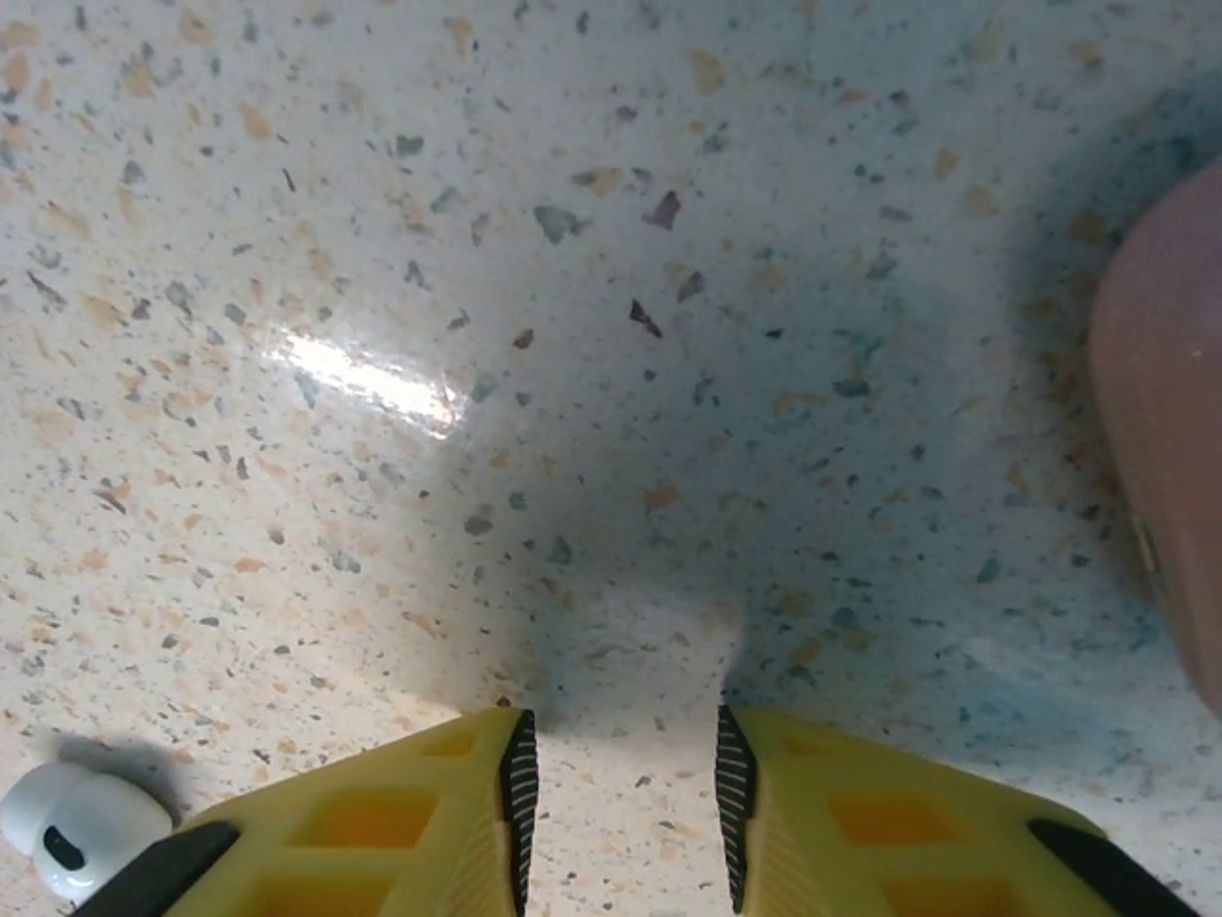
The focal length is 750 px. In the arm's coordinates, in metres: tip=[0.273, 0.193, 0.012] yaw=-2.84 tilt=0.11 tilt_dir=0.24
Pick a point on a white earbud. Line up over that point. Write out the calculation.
White earbud: at (83, 822)
Going straight down, the gripper lands at: (627, 724)
Gap right in the picture: about -0.080 m
Gap up in the picture: about -0.022 m
Picture right, in the arm's axes = (cos(yaw), sin(yaw)) = (cos(-2.84), sin(-2.84)) = (-0.955, -0.297)
Picture up, in the arm's axes = (-sin(yaw), cos(yaw)) = (0.297, -0.955)
Move = gap right * picture right + gap up * picture up = -0.080 * (-0.955, -0.297) + (-0.022) * (0.297, -0.955) = (0.070, 0.045) m
Target = tip + move = (0.273, 0.193) + (0.070, 0.045) = (0.343, 0.238) m
Distance to move = sqrt(0.070^2 + 0.045^2) = 0.083 m
Lined up to begin with (within 0.02 m)? 0.083 >= 0.02, so no
